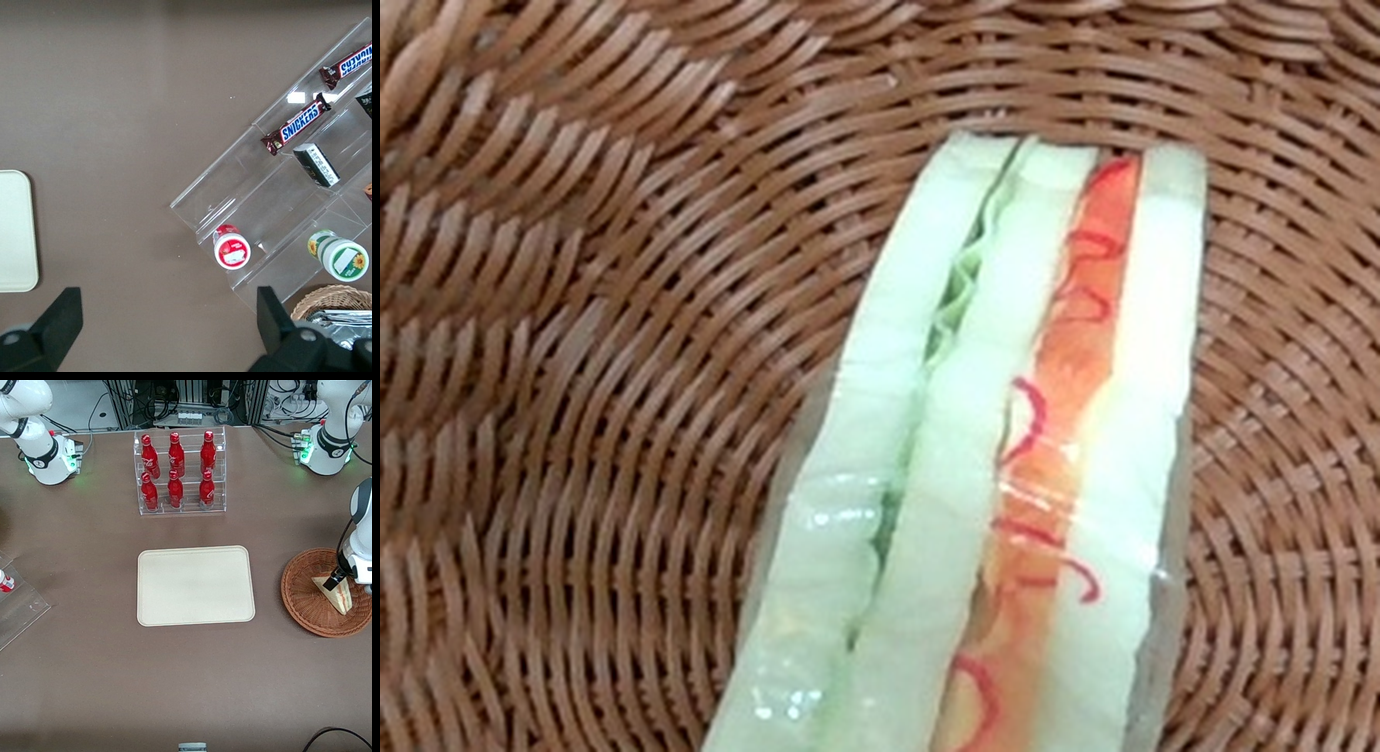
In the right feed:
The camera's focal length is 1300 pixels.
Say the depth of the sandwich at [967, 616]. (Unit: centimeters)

It's 16 centimeters away.

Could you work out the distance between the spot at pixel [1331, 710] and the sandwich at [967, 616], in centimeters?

My estimate is 12 centimeters.

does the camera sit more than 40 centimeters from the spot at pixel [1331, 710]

no

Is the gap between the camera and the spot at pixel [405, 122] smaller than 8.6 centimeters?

no

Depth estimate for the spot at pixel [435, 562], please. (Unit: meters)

0.25 meters.

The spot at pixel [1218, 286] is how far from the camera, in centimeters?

I'd estimate 24 centimeters.

